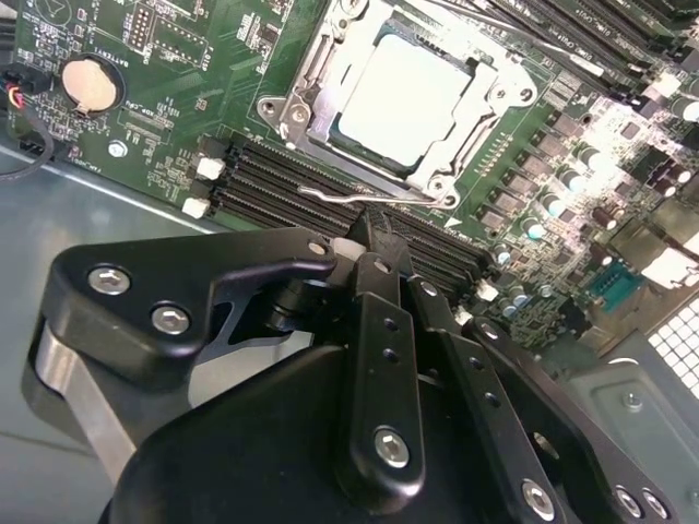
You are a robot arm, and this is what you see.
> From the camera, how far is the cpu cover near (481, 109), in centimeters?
18.3 cm
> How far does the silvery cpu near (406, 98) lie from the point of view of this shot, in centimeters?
17.4 cm
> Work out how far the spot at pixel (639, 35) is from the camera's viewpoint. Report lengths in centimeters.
16.9 cm
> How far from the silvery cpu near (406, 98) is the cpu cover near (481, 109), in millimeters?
34 mm
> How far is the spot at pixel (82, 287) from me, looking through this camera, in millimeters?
67 mm
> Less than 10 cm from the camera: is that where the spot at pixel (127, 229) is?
nope
